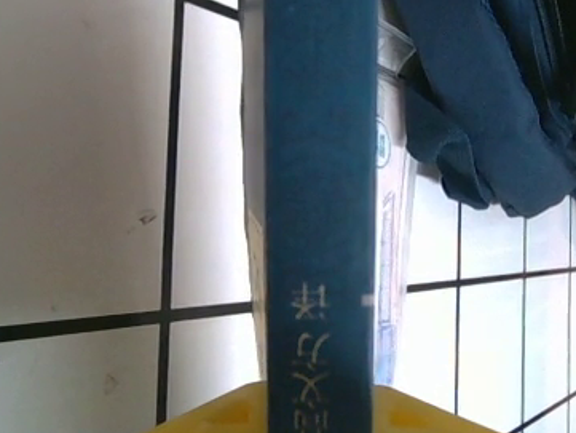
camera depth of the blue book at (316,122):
4.8 centimeters
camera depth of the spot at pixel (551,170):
29.9 centimeters
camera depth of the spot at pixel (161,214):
19.2 centimeters
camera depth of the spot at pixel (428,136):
28.0 centimeters
